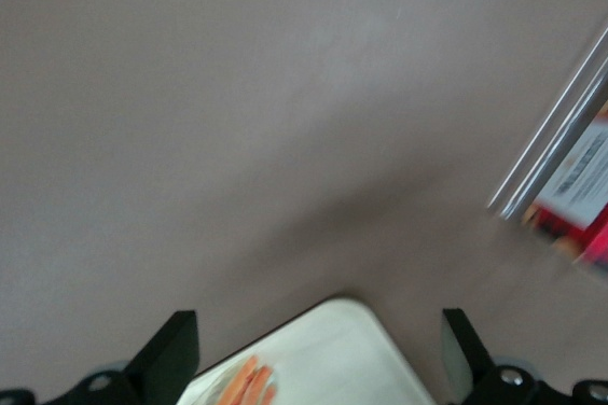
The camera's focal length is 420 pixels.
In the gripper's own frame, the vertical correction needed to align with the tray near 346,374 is 16.4 centimeters down.
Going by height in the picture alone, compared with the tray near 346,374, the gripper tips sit higher.
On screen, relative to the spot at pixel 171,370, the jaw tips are higher.
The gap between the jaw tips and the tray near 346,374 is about 26.5 centimeters.
